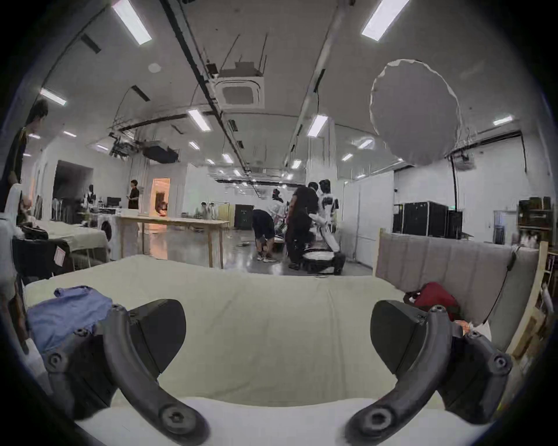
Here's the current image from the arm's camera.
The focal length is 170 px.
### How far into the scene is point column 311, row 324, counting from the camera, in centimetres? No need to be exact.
Point column 311, row 324 sits about 54 centimetres away.

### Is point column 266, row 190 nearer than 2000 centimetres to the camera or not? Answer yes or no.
yes

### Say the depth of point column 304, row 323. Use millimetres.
About 548 millimetres from the camera.

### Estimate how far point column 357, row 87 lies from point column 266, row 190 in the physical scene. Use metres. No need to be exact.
I'd say 5.91 metres.

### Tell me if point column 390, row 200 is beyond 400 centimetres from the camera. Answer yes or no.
no

